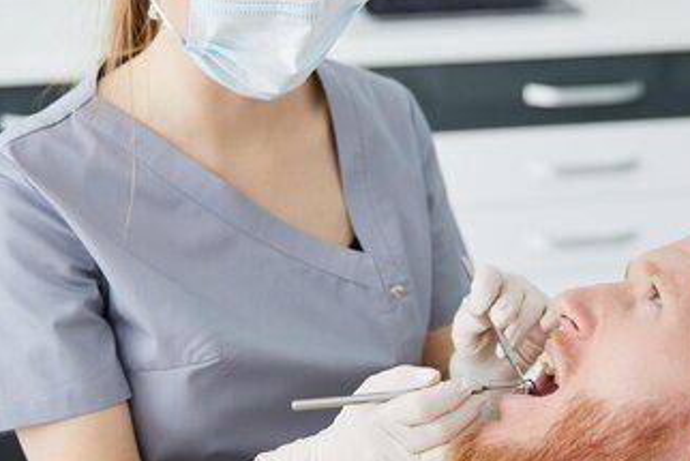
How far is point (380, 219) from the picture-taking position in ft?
4.53

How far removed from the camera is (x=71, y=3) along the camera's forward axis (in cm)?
263

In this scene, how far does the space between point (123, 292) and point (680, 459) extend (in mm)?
496

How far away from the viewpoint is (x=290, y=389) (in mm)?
1285

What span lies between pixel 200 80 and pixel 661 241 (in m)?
1.33

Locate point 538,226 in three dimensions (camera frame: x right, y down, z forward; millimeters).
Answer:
(337, -7, 2397)

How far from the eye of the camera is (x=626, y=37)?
7.54 ft

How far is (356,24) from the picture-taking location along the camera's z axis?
239 cm

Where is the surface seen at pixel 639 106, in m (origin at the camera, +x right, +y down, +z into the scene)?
(0.51, -0.21, 2.36)

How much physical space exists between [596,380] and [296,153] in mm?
401

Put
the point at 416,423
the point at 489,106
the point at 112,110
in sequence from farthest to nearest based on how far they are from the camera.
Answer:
the point at 489,106, the point at 112,110, the point at 416,423

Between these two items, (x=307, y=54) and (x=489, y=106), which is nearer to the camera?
(x=307, y=54)

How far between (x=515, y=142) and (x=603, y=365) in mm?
1245

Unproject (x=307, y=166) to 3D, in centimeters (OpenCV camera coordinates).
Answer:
(-4, -6, 137)

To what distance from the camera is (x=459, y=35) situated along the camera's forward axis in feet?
7.47

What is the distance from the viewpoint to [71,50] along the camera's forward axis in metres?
2.27

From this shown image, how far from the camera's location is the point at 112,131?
4.17ft

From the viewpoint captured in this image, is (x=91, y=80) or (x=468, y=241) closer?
(x=91, y=80)

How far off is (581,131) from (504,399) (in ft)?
4.13

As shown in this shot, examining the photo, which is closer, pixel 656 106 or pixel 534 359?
pixel 534 359

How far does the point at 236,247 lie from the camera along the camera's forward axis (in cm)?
129

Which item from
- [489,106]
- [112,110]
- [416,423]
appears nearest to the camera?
[416,423]

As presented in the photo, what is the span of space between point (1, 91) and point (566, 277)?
1.01 m
